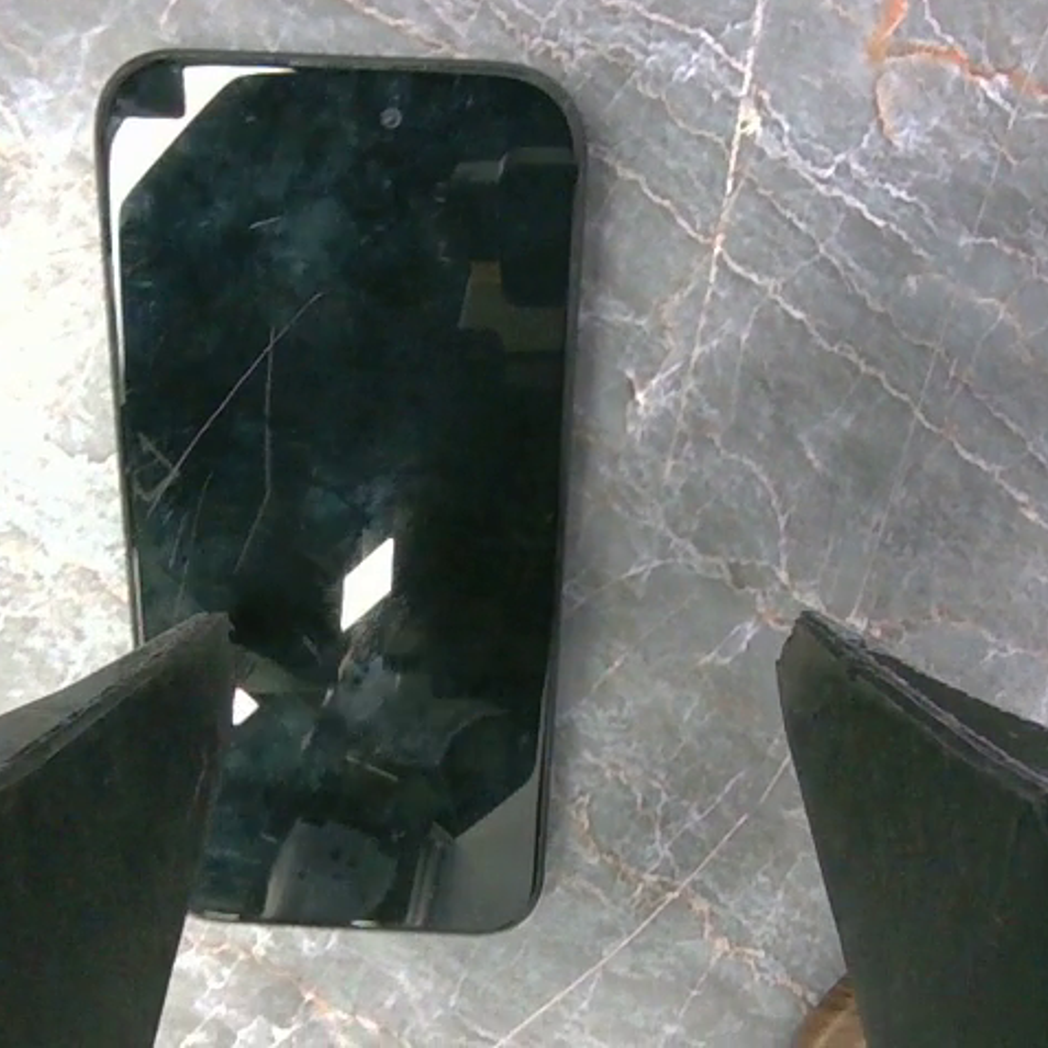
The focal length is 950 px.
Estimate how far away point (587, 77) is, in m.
0.14
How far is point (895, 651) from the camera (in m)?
0.17
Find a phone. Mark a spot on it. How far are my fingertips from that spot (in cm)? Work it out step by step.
Where the fingertips would meet: pixel (505, 631), depth: about 15.0 cm
Phone: pixel (343, 192), depth: about 14.0 cm
Ahead = object depth - fingertip depth = 14.0 - 15.0 = -1.0 cm
Right of the fingertips: about -2.4 cm
Down from the fingertips: about -6.6 cm
Total distance = sqrt(ahead^2 + right^2 + down^2) = sqrt((-1.0)^2 + (-2.4)^2 + (-6.6)^2) = 7.1 cm
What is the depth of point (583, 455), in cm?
15.8
